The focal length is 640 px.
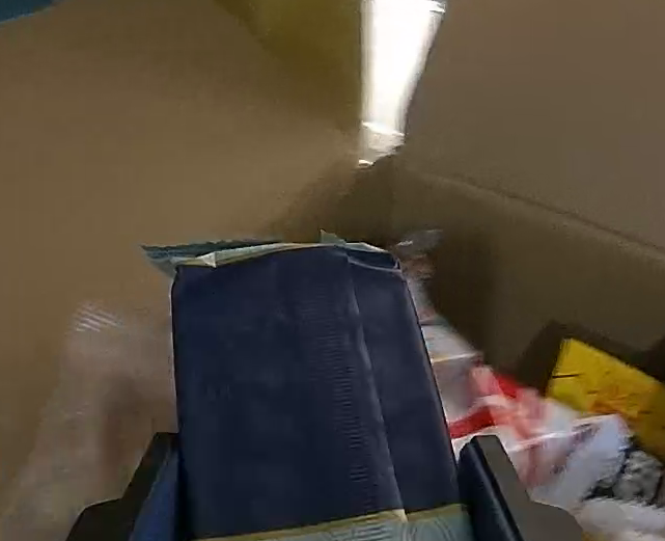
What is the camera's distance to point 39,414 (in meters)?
0.137

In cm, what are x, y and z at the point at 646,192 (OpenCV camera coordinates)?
(11.6, -2.9, 21.5)

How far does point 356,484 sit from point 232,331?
39 millimetres

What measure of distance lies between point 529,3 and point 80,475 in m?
0.234

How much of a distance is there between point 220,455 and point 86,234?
0.084 m

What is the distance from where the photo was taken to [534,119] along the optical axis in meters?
0.231

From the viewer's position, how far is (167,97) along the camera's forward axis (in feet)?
0.647

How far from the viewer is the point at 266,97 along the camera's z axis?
8.82 inches

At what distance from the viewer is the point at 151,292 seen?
0.553ft

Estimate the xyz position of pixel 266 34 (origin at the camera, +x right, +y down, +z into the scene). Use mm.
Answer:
(-25, -90, 233)

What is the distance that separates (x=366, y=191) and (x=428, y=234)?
3.0cm

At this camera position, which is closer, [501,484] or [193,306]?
[501,484]

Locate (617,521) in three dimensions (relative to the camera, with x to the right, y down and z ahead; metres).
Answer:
(0.070, 0.061, 0.137)

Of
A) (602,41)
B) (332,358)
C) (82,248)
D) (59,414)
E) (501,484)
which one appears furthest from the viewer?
(602,41)

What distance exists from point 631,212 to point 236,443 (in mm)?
175

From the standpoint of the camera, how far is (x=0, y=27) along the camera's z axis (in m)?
0.167

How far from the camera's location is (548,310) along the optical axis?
239 mm

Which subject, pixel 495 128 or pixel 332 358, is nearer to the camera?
pixel 332 358

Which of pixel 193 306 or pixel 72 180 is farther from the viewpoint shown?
pixel 72 180

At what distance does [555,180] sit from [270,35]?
0.121m

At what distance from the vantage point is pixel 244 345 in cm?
12.1

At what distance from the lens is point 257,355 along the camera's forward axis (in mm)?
119

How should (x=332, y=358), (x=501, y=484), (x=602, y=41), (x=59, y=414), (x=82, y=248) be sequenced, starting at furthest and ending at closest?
(x=602, y=41)
(x=82, y=248)
(x=59, y=414)
(x=332, y=358)
(x=501, y=484)
